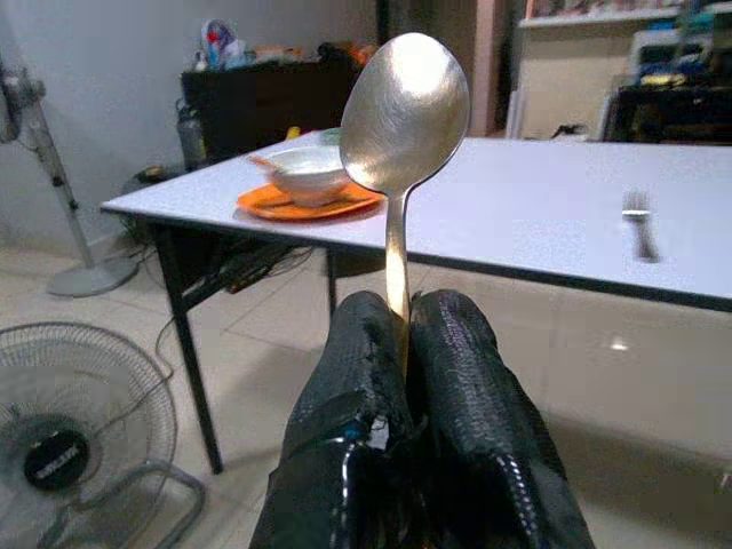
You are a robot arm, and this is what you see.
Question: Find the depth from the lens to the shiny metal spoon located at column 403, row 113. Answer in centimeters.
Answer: 12.5 cm or so.

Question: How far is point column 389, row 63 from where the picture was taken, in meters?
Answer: Estimated at 0.129 m.

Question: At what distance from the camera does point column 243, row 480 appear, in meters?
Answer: It's 0.973 m away.

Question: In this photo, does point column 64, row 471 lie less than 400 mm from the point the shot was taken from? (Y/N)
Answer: N

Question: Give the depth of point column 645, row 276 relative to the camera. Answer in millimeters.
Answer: Around 406 mm.

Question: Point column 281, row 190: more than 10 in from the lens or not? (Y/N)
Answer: Y

